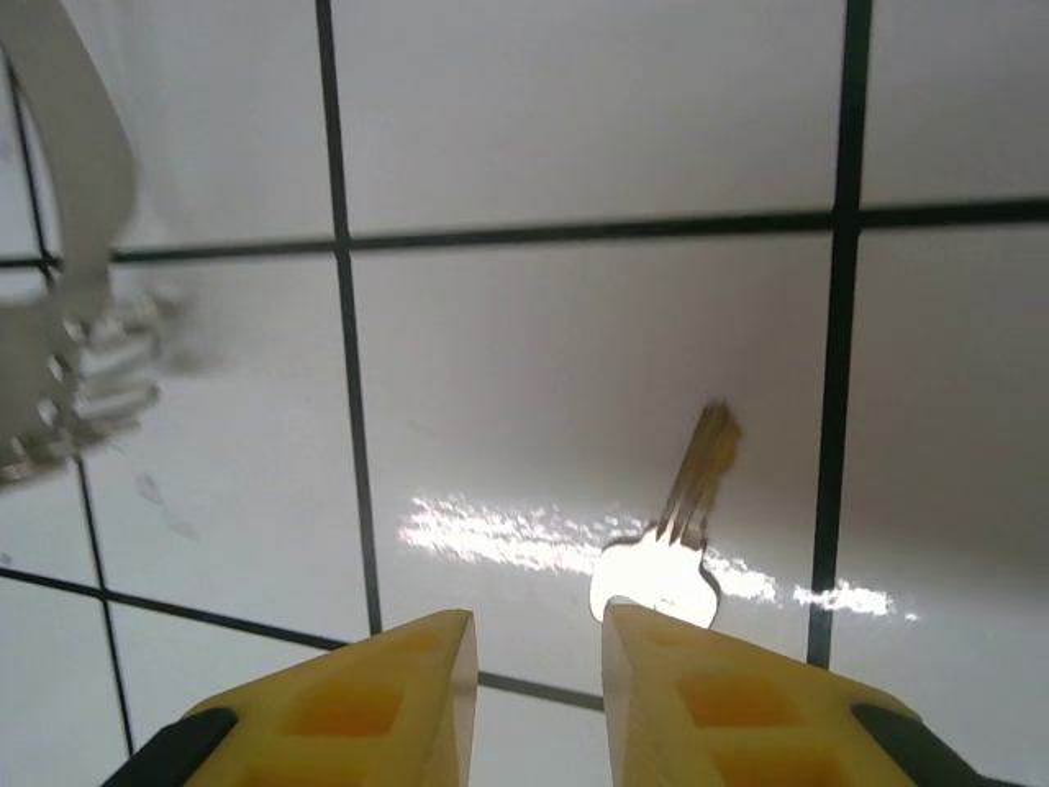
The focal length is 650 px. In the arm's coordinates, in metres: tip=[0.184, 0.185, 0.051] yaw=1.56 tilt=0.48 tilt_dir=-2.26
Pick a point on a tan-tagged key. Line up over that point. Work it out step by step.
Tan-tagged key: at (676, 532)
Spot straight below the gripper: (615, 534)
Error right in the picture ≈ 0.012 m
Error up in the picture ≈ 0.001 m
Picture right, in the arm's axes = (cos(yaw), sin(yaw)) = (cos(1.56), sin(1.56)) = (0.011, 1.000)
Picture up, in the arm's axes = (-sin(yaw), cos(yaw)) = (-1.000, 0.011)
Move = error right × picture right + error up × picture up = 0.012 × (0.011, 1.000) + 0.001 × (-1.000, 0.011) = (-0.001, 0.012) m
Goal = tip + move = (0.184, 0.185) + (-0.001, 0.012) = (0.183, 0.197) m
Distance to move = √((-0.001)² + 0.012²) = 0.012 m
Lined up before the move (within 0.02 m)? 0.012 < 0.02, so yes
